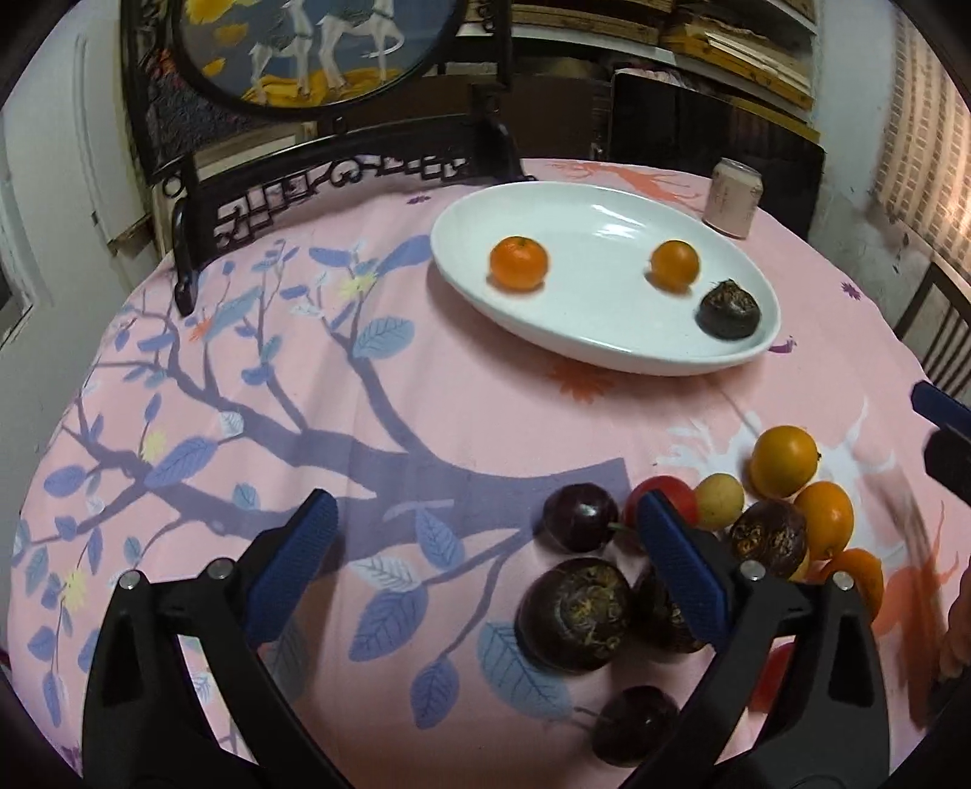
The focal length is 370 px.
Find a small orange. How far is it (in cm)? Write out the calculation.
Location: (517, 261)
Edge pixels: (490, 263), (548, 263)
Size in the image = 548 - 490 = 58 px
Actual size ≈ 3.7 cm
Depth = focal length * actual size / size in the image = 370 * 3.7 / 58 = 23.6 cm
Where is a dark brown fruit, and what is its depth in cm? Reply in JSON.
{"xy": [575, 615], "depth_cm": 9.8}
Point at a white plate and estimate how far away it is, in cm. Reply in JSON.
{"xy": [595, 311], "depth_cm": 22.7}
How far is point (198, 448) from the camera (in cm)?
15.8
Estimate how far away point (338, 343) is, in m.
0.206
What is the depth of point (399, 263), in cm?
26.1
